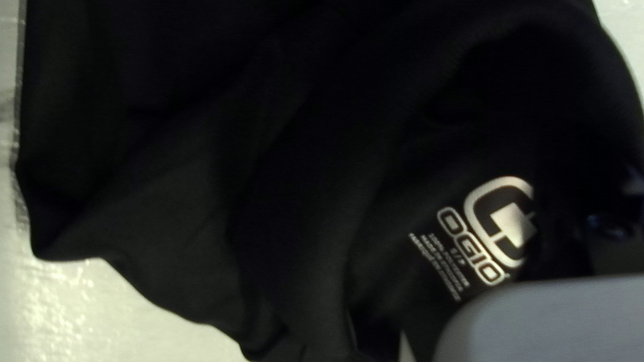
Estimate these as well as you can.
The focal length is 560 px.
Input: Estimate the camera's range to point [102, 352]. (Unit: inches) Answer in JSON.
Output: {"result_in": 9.9}
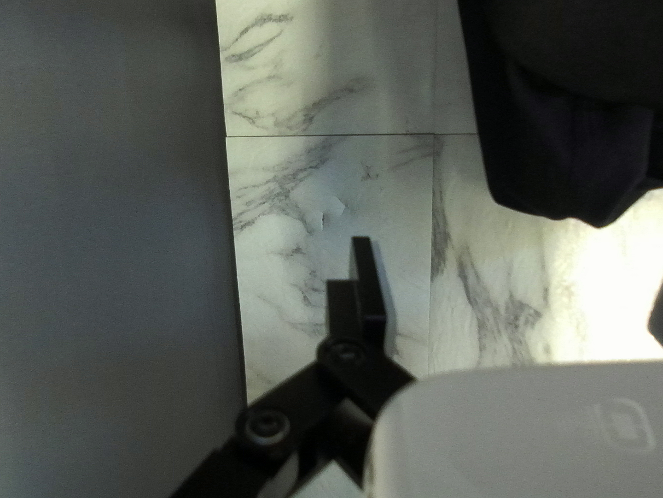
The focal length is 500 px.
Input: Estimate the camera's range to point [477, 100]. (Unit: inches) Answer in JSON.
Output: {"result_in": 7.8}
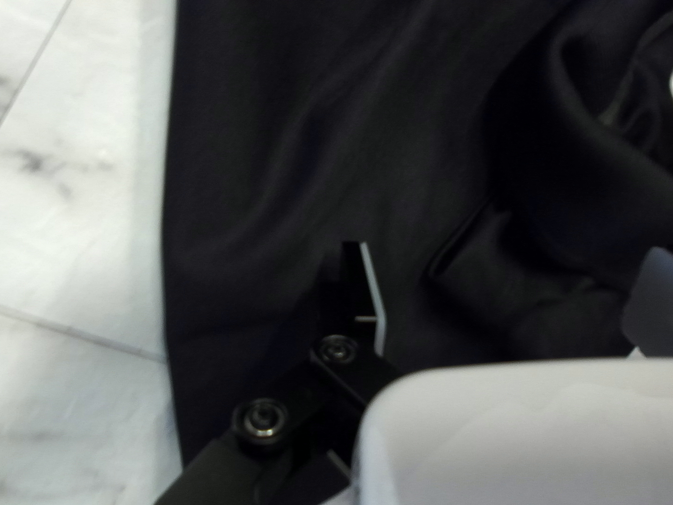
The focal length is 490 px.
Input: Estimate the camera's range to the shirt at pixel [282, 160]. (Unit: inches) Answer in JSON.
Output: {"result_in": 5.8}
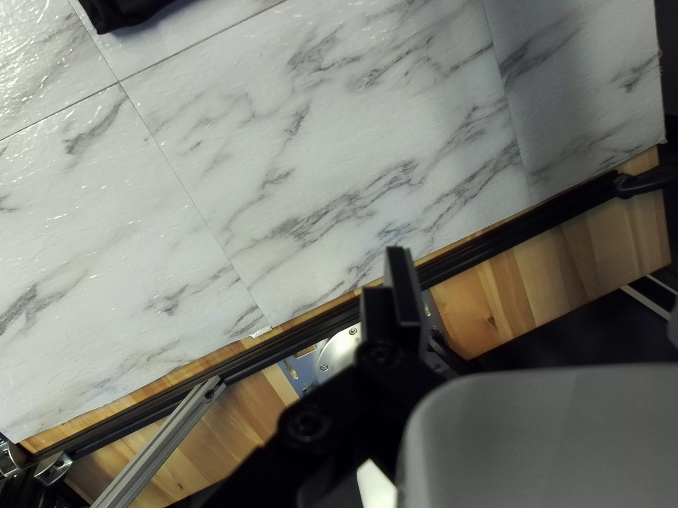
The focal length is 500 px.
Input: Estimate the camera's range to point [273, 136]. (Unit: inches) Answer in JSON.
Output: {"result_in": 17.5}
